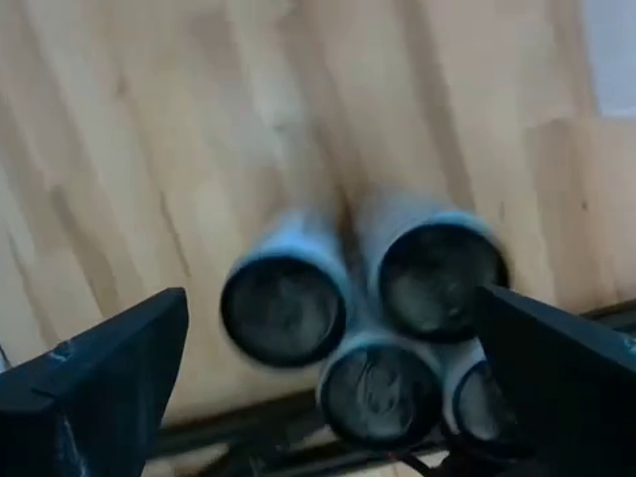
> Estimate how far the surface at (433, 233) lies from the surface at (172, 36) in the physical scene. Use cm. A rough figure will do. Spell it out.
twenty-four centimetres
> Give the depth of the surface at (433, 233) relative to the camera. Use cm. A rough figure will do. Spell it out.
seventeen centimetres
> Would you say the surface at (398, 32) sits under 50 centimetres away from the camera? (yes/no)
yes
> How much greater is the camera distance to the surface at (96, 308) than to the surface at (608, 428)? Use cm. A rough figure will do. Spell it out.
twenty-seven centimetres
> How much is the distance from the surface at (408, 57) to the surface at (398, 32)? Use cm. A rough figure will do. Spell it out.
two centimetres
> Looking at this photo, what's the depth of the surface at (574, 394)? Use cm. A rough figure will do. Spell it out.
eight centimetres
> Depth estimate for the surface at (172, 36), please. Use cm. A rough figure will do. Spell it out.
thirty centimetres
